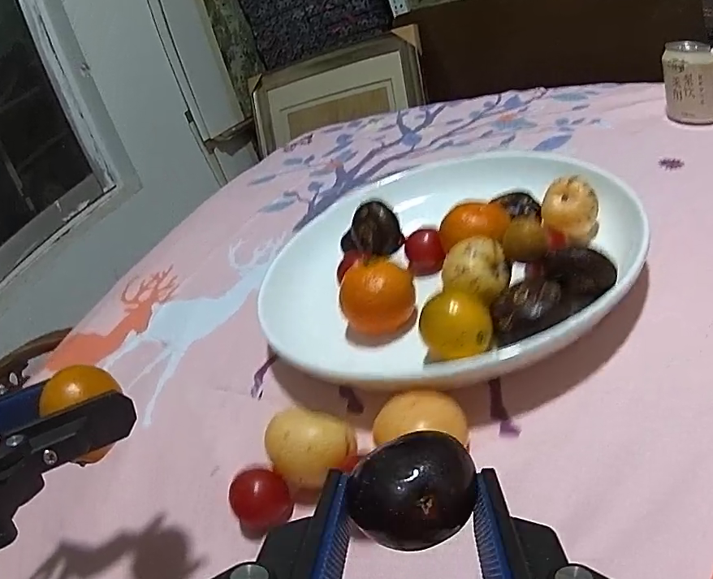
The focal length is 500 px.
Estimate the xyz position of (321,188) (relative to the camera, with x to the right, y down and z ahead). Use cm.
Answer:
(-4.2, -11.7, 57.4)

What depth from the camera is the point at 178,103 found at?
1.547m

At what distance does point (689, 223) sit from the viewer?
11.75 inches

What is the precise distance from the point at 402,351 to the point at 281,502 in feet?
0.364

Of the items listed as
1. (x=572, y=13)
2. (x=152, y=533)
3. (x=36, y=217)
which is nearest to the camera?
(x=152, y=533)

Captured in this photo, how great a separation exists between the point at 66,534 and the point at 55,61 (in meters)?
1.514

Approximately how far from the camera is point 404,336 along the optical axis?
291mm

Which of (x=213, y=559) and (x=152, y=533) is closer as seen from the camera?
(x=213, y=559)

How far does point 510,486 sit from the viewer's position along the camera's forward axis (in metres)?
0.192

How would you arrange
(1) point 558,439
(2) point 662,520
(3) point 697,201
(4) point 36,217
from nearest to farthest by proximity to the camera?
(2) point 662,520 < (1) point 558,439 < (3) point 697,201 < (4) point 36,217

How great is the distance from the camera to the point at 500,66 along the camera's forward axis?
1304mm

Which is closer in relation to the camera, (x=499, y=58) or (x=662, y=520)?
(x=662, y=520)

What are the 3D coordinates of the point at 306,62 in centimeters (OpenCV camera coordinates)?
(-18.7, -78.8, 160.2)

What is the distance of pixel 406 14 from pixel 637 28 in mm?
671

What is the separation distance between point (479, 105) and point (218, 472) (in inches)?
23.88

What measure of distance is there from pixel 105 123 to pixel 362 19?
0.882 meters

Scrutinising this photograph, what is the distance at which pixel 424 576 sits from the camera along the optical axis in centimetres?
17.1

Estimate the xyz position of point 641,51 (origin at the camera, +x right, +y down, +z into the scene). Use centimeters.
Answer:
(73.2, -67.4, 107.9)

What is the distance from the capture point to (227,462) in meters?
0.262

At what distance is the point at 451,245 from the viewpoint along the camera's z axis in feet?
1.011

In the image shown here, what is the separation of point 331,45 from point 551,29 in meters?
0.766

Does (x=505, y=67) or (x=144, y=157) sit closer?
(x=505, y=67)

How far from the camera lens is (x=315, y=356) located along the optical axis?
29.4cm
